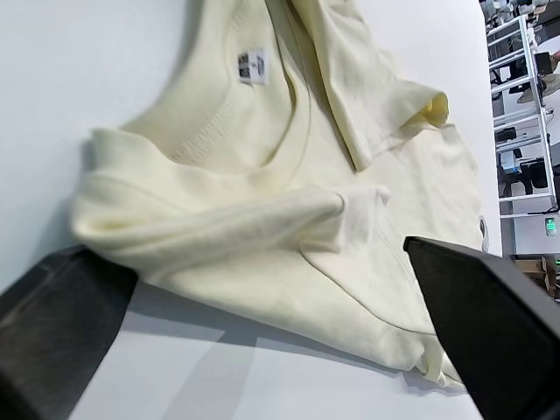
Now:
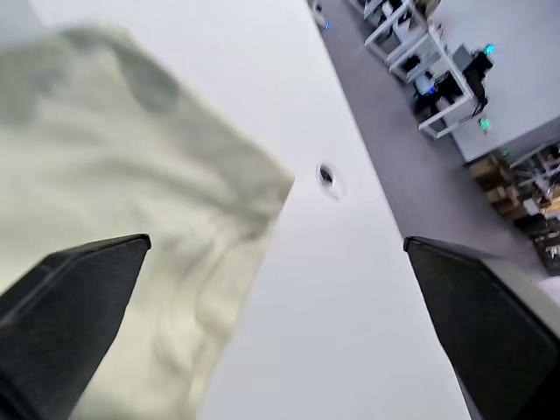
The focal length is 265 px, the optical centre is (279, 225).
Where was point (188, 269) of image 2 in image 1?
hidden
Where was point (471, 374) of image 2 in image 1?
on the gripper
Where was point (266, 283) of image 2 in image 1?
hidden
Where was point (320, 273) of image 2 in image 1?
hidden
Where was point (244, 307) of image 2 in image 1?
hidden
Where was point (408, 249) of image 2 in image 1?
on the gripper
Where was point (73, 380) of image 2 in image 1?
on the gripper
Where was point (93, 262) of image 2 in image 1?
on the gripper
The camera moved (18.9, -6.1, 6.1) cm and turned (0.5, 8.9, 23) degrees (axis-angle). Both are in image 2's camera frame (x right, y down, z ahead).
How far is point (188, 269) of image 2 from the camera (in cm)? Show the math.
In image 1: hidden, so can't triangulate
Estimated depth ≈ 19.5 cm
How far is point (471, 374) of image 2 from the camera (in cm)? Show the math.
In image 1: it moves with the camera, so can't triangulate
Estimated depth ≈ 6.5 cm
